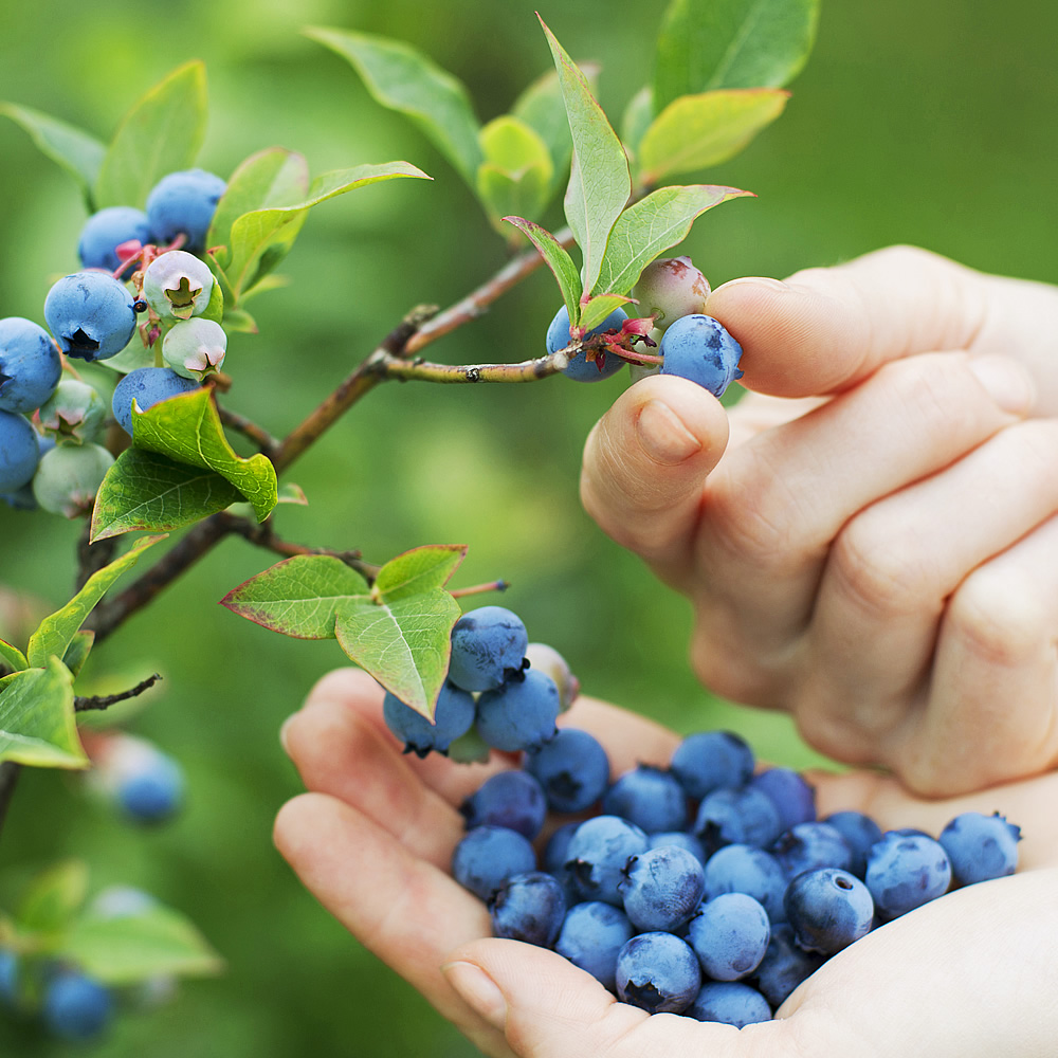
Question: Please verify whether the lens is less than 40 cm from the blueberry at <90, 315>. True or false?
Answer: True

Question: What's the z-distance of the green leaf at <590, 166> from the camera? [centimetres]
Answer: Depth: 23.7 cm.

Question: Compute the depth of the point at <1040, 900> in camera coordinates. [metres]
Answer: Roughly 0.281 m from the viewpoint.

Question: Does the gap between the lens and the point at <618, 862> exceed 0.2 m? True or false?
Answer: True

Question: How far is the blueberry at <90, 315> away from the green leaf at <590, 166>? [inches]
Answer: That's roughly 3.3 in.

